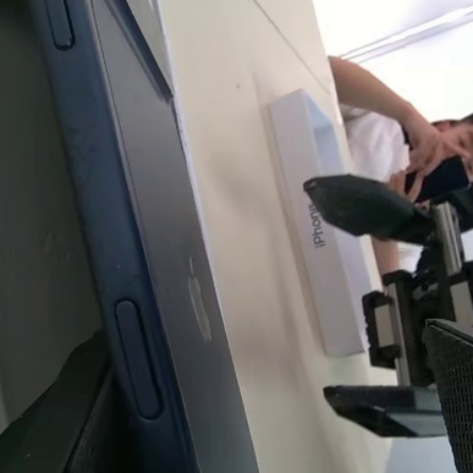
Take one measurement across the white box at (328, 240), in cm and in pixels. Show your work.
True span ≈ 19.4 cm
Opposite edges: (297, 92), (352, 354)
Span in pixels = √((352 − 297)² + (354 − 92)²) = 268 px
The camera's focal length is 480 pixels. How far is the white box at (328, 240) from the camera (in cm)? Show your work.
Distance = focal length × true span ÷ span in pixels = 480 × 19.4 ÷ 268 = 34.7 cm
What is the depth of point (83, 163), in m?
0.075
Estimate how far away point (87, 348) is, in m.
0.082
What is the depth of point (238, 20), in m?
0.353
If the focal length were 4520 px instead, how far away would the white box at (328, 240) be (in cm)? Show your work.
Distance = focal length × true span ÷ span in pixels = 4520 × 19.4 ÷ 268 = 327.2 cm
